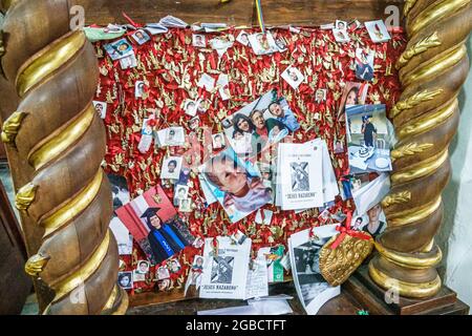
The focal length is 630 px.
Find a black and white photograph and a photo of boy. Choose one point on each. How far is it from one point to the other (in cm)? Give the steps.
Black and white photograph: pixel (310, 267), depth ~ 139.6 cm
Photo of boy: pixel (235, 185), depth ~ 131.9 cm
Offset in the image plane ~ 25.0 cm
Depth offset = 139.6 - 131.9 = 7.7 cm
Straight-line distance = sqrt(offset in the image plane**2 + depth offset**2) = sqrt(25.0**2 + 7.7**2) = 26.2 cm
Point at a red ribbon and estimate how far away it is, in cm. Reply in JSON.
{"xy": [348, 232], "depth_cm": 139.1}
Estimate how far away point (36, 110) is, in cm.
94.0
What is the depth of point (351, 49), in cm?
131.7
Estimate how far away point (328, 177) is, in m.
1.373
